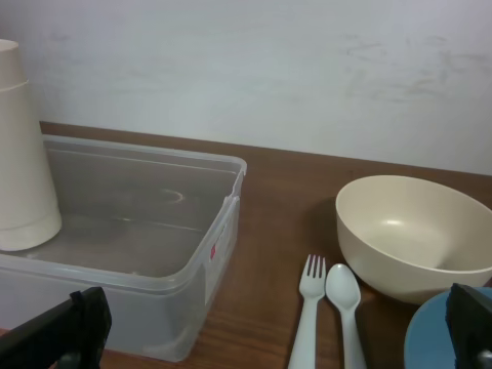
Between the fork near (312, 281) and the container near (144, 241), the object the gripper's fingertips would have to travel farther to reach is the container.
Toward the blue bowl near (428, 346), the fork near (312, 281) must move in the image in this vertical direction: down.
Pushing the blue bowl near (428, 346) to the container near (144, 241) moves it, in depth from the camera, farther
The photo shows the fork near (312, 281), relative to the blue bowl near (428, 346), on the left.
